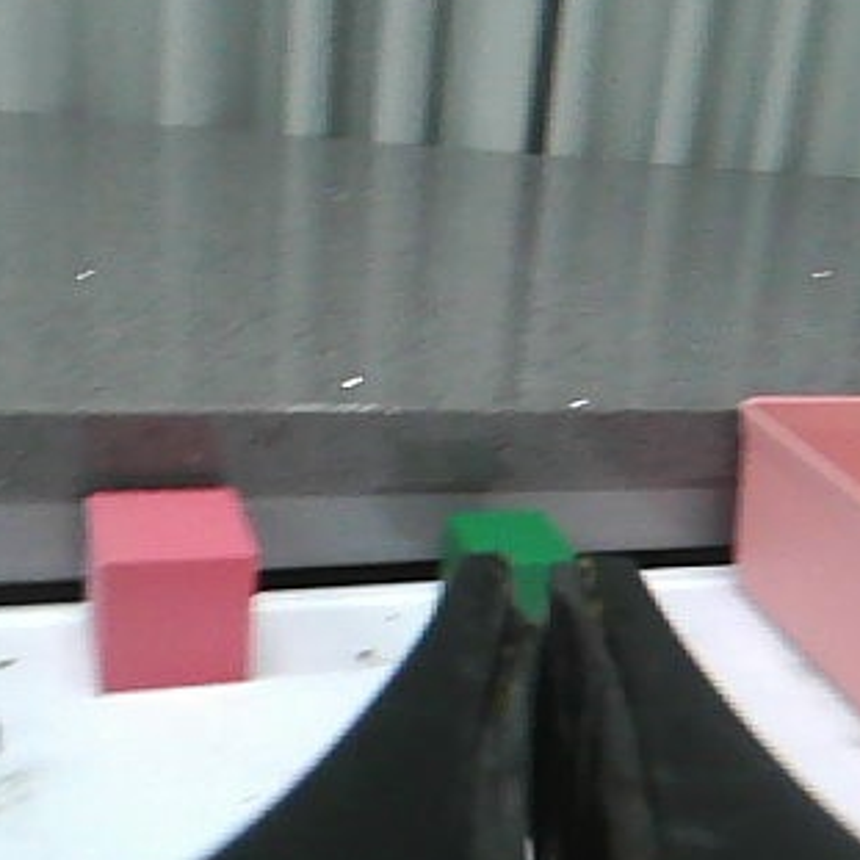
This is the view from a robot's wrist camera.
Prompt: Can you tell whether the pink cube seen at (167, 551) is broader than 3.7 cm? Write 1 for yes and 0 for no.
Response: 1

